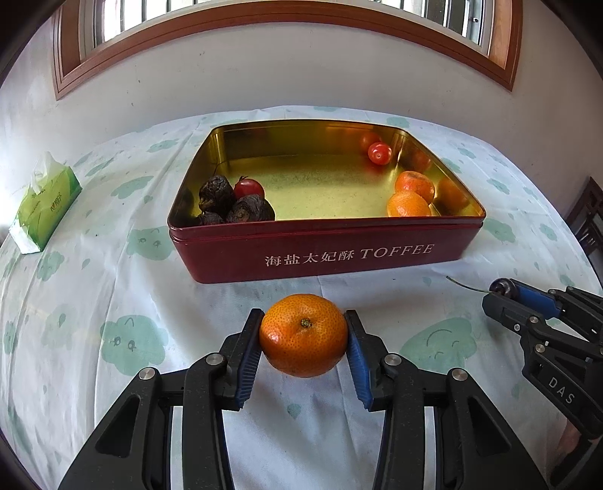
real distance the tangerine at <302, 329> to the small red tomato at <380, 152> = 24 cm
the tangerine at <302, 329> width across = 4 cm
